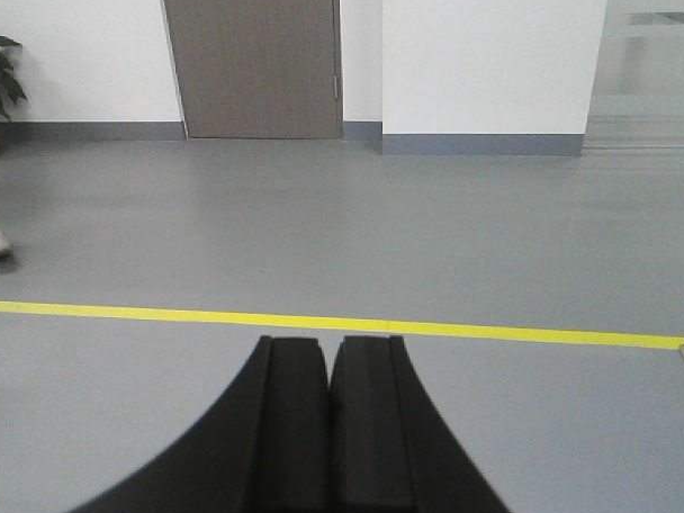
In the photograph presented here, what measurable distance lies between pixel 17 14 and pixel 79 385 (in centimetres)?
247.8

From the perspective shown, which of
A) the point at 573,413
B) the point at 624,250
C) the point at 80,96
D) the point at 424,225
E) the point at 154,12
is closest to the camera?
the point at 573,413

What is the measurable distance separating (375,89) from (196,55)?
0.973m

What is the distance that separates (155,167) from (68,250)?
867 millimetres

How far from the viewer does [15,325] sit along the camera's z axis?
168.8 centimetres

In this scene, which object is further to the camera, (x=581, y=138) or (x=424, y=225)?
(x=581, y=138)

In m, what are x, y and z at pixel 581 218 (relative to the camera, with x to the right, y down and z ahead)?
(0.886, -0.141, 2.094)

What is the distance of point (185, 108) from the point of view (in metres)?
3.100

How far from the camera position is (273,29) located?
9.229ft

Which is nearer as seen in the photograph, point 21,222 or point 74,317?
point 74,317

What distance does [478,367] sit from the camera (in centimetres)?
143.0

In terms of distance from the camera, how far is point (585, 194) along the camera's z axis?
89.72 inches

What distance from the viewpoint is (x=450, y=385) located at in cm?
137.8

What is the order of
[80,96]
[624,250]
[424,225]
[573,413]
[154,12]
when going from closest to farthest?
[573,413] < [624,250] < [424,225] < [154,12] < [80,96]

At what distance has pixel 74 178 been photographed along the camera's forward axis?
2.752 m

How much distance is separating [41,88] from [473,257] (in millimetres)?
2690

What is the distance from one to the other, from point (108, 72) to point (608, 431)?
9.692ft

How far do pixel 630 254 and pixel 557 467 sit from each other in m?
0.964

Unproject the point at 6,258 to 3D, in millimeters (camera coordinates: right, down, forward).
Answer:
(-1244, 6, 2059)

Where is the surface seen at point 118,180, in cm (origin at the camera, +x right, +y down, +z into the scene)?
(-109.3, -37.2, 270.4)

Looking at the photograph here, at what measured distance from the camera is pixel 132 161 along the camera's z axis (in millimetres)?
2930

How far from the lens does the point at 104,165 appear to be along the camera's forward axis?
9.517 ft

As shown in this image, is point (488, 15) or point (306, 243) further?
point (488, 15)
